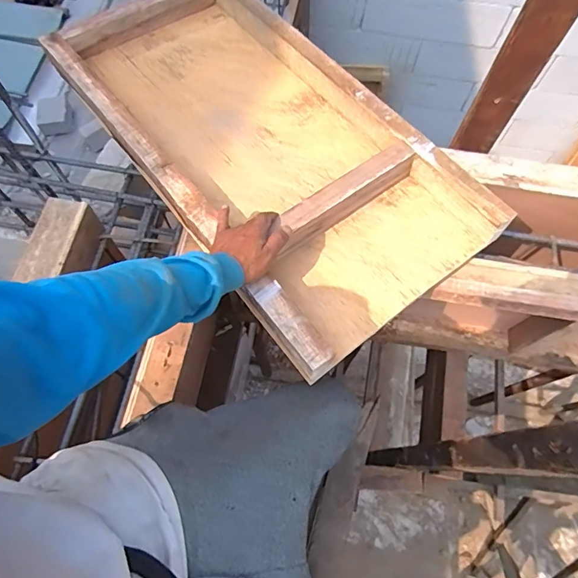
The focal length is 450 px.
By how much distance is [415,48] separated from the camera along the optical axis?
1.986 meters

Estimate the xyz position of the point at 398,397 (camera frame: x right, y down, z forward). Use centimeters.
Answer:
(49.2, 48.8, 202.8)

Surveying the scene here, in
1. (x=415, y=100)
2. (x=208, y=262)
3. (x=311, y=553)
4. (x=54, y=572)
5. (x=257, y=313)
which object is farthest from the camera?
(x=415, y=100)

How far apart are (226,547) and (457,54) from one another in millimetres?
2137

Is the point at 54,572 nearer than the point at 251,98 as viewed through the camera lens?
Yes

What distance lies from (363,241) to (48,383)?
1.603 ft

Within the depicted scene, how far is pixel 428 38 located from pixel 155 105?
5.279 feet

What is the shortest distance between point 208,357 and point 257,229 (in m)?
0.502

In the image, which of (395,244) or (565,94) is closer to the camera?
(395,244)

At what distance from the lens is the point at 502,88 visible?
0.815m

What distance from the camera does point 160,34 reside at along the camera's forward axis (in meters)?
0.905

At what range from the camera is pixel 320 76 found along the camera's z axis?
82.6 centimetres

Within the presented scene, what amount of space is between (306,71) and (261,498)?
2.408ft

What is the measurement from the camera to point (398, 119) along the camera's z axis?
753 mm

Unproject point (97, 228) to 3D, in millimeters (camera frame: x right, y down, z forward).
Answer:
(-338, -108, 788)

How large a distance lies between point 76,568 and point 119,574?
1.56 inches

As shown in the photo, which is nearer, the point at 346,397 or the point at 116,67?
the point at 346,397

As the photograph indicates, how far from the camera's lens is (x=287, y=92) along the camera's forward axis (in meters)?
0.850

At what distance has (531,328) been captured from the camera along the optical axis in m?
0.883

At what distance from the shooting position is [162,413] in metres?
0.583

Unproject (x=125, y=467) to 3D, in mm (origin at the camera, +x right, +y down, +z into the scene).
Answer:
(-185, 201, 512)

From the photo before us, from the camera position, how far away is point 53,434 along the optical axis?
2.227ft

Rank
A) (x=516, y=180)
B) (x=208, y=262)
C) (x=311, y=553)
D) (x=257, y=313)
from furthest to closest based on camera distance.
(x=311, y=553), (x=516, y=180), (x=257, y=313), (x=208, y=262)
